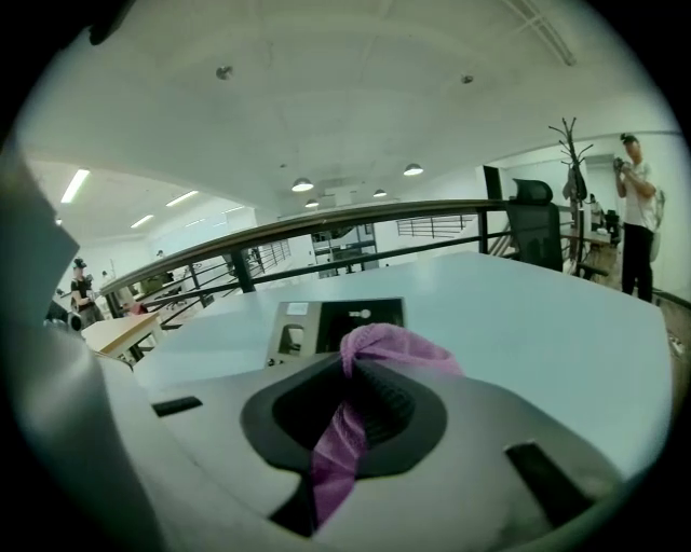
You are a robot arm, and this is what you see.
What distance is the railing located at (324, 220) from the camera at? 0.69 m
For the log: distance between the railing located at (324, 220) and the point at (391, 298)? 0.60 m
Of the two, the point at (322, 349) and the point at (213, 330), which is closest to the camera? the point at (322, 349)
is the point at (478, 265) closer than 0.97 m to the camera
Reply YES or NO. YES
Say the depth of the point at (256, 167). 3.14 m
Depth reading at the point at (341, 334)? 0.16 m
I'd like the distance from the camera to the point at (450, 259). 0.63 m
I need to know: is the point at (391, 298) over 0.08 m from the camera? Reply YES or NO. YES
